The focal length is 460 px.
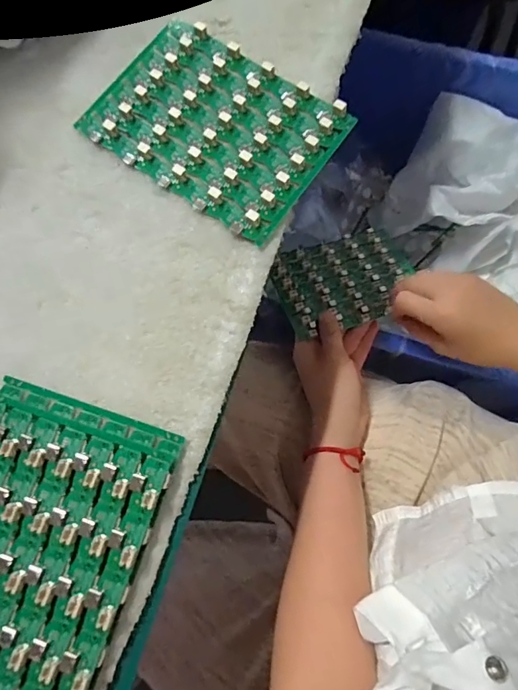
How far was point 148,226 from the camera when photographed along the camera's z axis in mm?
309

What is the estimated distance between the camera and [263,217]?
0.986 ft

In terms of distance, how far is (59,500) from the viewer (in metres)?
0.25

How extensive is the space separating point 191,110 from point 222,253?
0.356 feet

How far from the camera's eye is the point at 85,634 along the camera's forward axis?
0.23 m

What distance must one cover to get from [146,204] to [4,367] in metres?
0.14

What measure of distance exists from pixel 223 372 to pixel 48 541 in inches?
5.17

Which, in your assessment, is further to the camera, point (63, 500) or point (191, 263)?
point (191, 263)

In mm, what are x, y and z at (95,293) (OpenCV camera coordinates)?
(-106, -34, 299)

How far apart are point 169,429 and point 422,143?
607 mm

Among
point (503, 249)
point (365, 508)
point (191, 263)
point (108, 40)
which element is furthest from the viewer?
point (503, 249)

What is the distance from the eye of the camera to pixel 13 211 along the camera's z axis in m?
0.31

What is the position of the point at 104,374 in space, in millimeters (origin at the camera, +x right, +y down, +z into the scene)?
(-94, 18, 279)

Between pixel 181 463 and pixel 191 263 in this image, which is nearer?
pixel 181 463

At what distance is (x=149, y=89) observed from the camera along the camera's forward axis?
1.063 feet

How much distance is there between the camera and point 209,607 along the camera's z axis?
465mm

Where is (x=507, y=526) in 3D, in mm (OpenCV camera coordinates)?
(179, 131, 333)

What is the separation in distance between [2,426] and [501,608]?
300mm

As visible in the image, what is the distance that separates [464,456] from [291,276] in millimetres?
249

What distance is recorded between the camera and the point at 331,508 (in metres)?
0.38

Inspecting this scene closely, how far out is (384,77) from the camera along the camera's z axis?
2.120 ft

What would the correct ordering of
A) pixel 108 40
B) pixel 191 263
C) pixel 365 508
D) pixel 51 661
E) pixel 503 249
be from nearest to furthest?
pixel 51 661 < pixel 191 263 < pixel 108 40 < pixel 365 508 < pixel 503 249
